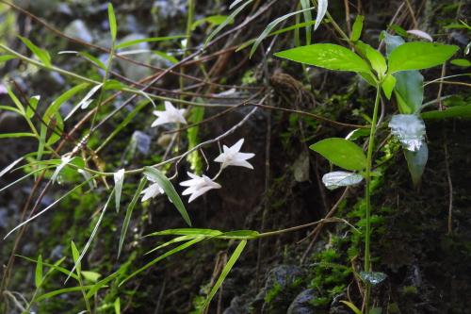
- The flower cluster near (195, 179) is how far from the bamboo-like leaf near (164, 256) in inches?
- In the real scene, the bamboo-like leaf near (164, 256) and the flower cluster near (195, 179) are separated by 3.9 inches, point to point.
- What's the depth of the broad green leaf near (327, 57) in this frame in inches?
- The photo places the broad green leaf near (327, 57) at a depth of 24.1 inches.
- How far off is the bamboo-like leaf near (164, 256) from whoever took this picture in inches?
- The photo places the bamboo-like leaf near (164, 256) at a depth of 24.9 inches.
